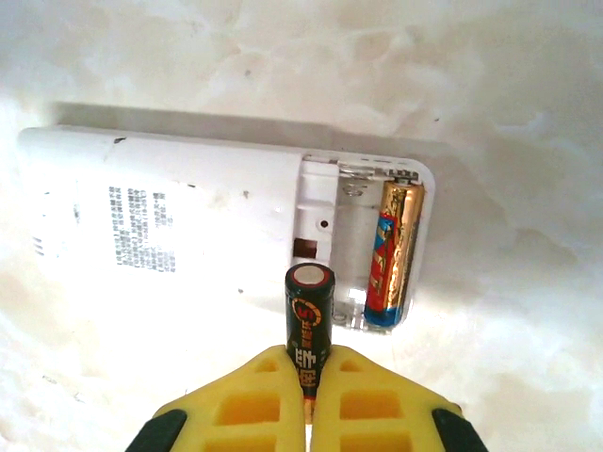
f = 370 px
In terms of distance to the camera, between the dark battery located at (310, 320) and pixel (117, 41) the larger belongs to pixel (117, 41).
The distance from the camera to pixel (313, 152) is 10.7 centimeters.
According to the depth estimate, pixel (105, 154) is 10.7 centimeters from the camera.
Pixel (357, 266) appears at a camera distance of 11.7 centimeters.
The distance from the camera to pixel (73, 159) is 11.0 centimeters.
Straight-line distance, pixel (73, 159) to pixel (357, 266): 9.2 centimeters.
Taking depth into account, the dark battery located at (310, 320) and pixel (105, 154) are 7.7 centimeters apart.
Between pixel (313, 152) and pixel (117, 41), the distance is 7.0 centimeters.
